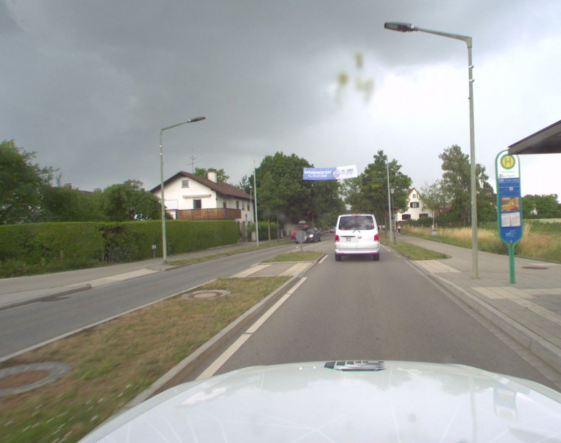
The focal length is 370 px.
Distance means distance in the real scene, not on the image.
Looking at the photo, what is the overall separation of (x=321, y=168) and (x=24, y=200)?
18503mm

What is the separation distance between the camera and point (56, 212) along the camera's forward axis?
77.0 feet

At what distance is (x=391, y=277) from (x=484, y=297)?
4.05m

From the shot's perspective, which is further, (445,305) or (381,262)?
(381,262)

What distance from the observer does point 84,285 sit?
12.9 m

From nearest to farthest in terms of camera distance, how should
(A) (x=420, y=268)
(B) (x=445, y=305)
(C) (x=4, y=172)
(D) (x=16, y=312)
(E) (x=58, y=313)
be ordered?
(B) (x=445, y=305)
(E) (x=58, y=313)
(D) (x=16, y=312)
(A) (x=420, y=268)
(C) (x=4, y=172)

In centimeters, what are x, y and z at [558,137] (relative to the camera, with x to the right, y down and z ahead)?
(353, -106, 410)

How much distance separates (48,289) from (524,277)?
42.8ft

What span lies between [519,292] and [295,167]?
2044 inches

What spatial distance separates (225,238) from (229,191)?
18039 millimetres

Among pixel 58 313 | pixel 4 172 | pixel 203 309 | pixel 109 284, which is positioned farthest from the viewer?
pixel 4 172

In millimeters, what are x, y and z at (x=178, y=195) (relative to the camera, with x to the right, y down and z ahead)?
(-11559, -3110, 46895)

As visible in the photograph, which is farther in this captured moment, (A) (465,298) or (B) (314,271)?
(B) (314,271)

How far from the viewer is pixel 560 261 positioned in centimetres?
1134

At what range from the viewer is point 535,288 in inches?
256

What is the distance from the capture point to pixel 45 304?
9.89m

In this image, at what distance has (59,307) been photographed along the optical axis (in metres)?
9.13

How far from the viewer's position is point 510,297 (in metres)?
5.88

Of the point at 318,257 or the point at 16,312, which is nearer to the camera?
the point at 16,312

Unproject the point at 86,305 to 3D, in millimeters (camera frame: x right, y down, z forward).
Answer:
(-4192, 1847, 9181)

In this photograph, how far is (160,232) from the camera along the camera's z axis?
72.0 feet

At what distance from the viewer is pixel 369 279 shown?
9852 mm

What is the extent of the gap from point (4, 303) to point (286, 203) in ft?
87.3
